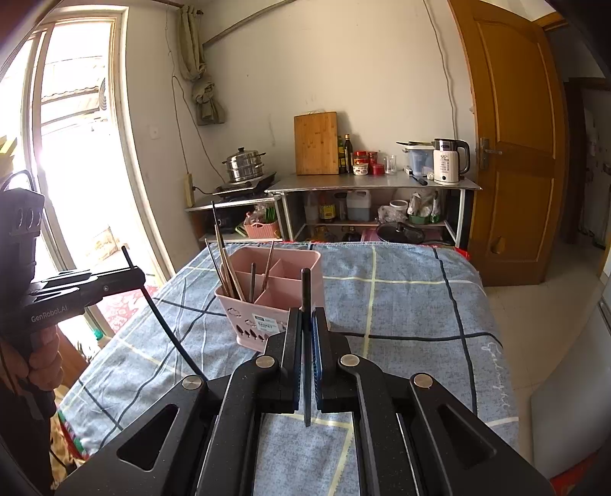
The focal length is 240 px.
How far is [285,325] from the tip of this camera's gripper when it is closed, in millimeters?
178

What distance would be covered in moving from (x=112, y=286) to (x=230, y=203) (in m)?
1.312

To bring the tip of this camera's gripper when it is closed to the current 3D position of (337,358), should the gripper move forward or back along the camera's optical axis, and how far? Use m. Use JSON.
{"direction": "back", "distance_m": 0.050}

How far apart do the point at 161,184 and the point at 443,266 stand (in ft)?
5.116

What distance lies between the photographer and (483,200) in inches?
41.01

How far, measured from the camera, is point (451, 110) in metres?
1.108

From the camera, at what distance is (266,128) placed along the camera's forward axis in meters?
1.552

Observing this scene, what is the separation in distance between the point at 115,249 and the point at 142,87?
10.725 ft

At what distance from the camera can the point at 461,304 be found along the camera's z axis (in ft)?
1.162

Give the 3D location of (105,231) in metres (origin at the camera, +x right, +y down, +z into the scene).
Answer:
(-3.346, -0.424, 2.905)

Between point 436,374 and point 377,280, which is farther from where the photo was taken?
point 377,280

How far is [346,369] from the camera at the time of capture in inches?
2.79

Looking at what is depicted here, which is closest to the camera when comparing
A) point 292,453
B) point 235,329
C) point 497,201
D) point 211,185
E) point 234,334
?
point 292,453

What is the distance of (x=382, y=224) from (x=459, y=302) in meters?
1.109

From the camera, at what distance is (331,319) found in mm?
400

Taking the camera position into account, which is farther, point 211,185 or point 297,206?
point 211,185

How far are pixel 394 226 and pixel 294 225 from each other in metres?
0.621

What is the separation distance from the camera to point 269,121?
1.522 m

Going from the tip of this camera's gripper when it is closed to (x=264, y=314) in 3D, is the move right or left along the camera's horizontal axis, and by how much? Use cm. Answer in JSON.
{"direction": "left", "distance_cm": 5.3}

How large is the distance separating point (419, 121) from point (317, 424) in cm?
165.7

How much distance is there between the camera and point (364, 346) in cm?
33.5

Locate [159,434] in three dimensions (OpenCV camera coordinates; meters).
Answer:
(-0.041, 0.051, 0.043)

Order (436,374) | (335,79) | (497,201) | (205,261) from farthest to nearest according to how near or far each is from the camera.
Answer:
(335,79) > (497,201) > (205,261) > (436,374)

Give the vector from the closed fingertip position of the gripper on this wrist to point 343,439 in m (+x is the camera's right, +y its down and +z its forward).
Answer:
(0.045, 0.178, 0.082)

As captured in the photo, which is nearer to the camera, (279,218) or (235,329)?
(235,329)

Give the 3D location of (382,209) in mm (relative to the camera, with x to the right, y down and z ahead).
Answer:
(522, -315, 1491)

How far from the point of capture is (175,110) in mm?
1229
